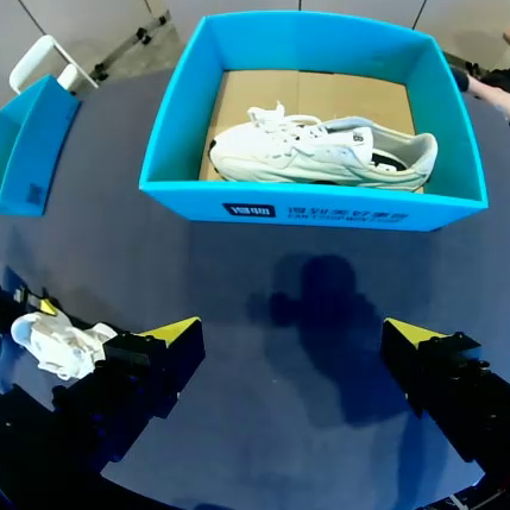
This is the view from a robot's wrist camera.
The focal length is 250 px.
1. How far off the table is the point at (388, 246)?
0 millimeters
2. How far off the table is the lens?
343 millimeters
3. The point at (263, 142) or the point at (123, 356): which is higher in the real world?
The point at (123, 356)
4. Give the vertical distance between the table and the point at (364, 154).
113 millimeters
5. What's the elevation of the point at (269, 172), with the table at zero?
72 millimeters
